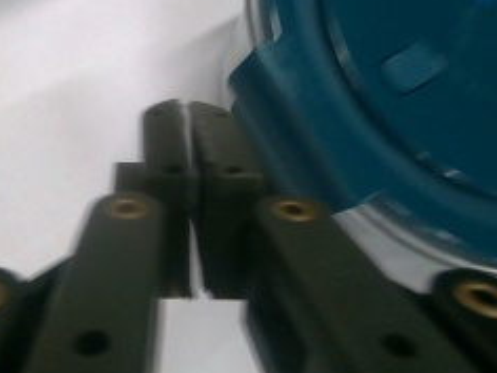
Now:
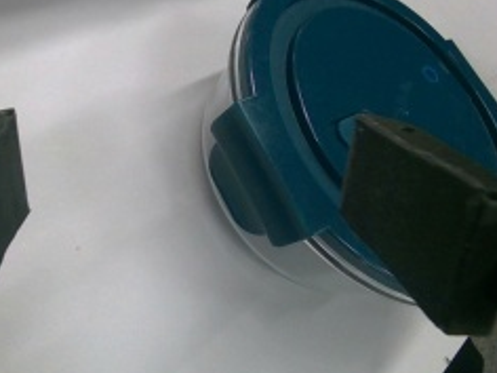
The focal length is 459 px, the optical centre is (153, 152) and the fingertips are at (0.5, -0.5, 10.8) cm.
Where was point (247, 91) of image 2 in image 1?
[268, 33]
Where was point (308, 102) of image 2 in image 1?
[344, 40]
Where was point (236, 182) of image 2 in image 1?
[262, 144]
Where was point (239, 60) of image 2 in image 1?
out of view
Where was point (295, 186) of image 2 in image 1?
[334, 144]
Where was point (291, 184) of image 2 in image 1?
[329, 142]
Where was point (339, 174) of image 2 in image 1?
[389, 126]
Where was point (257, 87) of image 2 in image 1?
[281, 27]
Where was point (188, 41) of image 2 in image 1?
out of view
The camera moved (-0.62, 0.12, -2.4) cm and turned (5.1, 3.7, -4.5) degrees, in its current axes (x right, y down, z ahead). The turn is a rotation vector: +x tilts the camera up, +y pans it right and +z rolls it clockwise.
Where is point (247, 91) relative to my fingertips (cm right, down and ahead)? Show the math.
Same point in image 1: (268, 33)
Lens distortion: small
Corrected for the turn = (268, 33) rotated by (-5.1, -3.7, 4.5) degrees = (242, 85)
Parallax in y = 85 - 91 = -6 px, too small to triangulate
Estimated depth ≈ 15.6 cm
Right of the camera = (x - centre x) · depth / focal length = (247 - 153) · 15.6 / 459 = 3.2 cm
Down from the camera = (y - centre y) · depth / focal length = (91 - 152) · 15.6 / 459 = -2.1 cm
Offset = (right, down, depth) - fingertips = (3.2, -2.1, 15.6) - (0.5, -0.5, 10.8) = (2.7, -1.6, 4.8) cm
Between the fingers? no
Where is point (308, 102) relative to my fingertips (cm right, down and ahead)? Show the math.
Same point in image 1: (344, 40)
Lens distortion: small
Corrected for the turn = (344, 40) rotated by (-5.1, -3.7, 4.5) degrees = (314, 98)
Parallax in x = 314 - 308 = 6 px, too small to triangulate
Estimated depth ≈ 16.3 cm
Right of the camera = (x - centre x) · depth / focal length = (308 - 153) · 16.3 / 459 = 5.5 cm
Down from the camera = (y - centre y) · depth / focal length = (102 - 152) · 16.3 / 459 = -1.8 cm
Offset = (right, down, depth) - fingertips = (5.5, -1.8, 16.3) - (0.5, -0.5, 10.8) = (5.0, -1.3, 5.5) cm
Between the fingers? no
